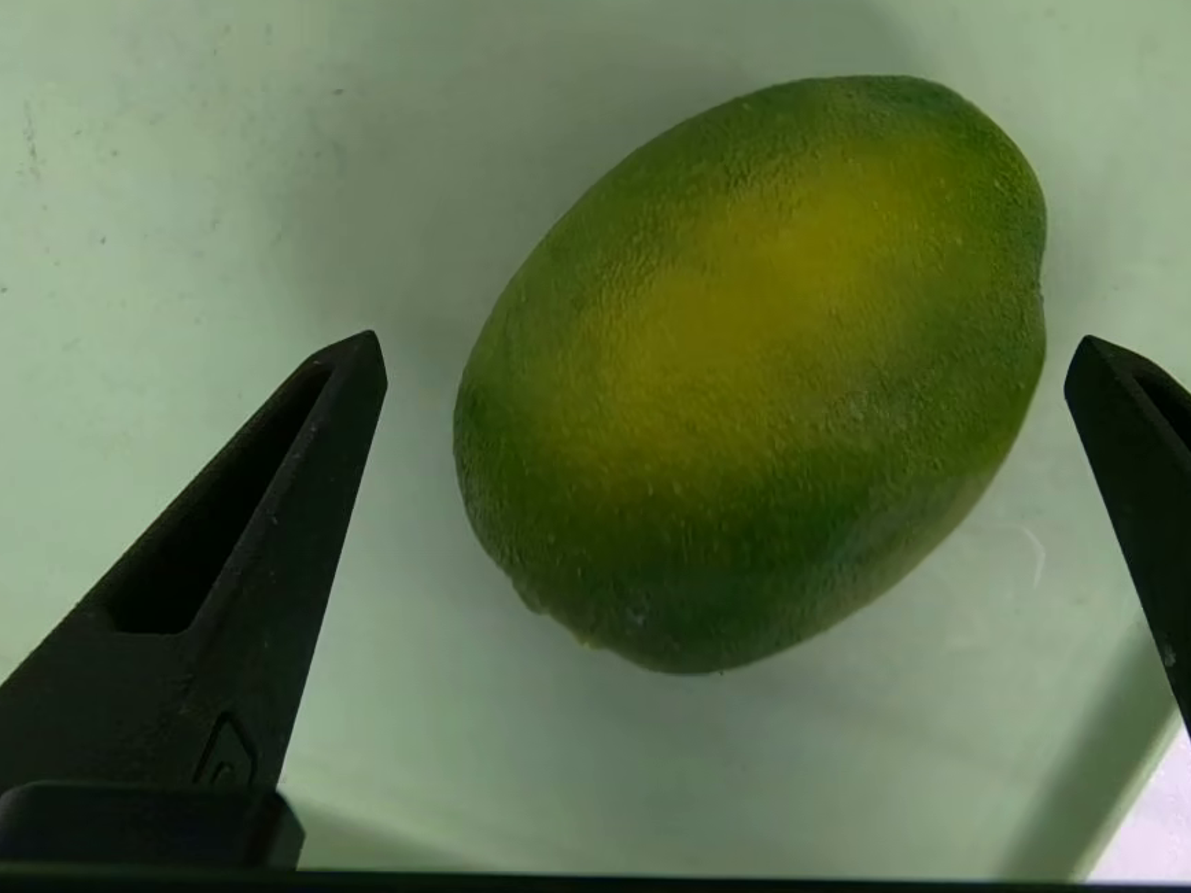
Grasp planning: width of the lime?
Options: 8.1 cm | 16.5 cm
=> 8.1 cm
